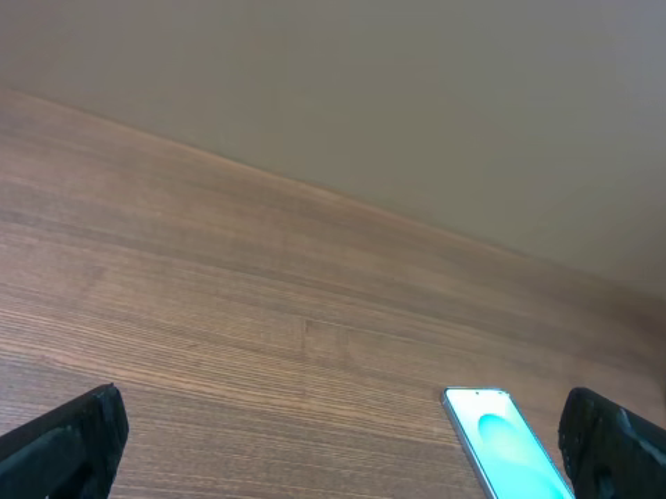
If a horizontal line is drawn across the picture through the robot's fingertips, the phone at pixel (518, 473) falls below it.
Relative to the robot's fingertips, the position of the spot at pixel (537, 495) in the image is lower.
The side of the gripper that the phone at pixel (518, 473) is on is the right.
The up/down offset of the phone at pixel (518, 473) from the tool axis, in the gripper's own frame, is 0.215 meters down.
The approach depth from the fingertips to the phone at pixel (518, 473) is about 0.149 meters.
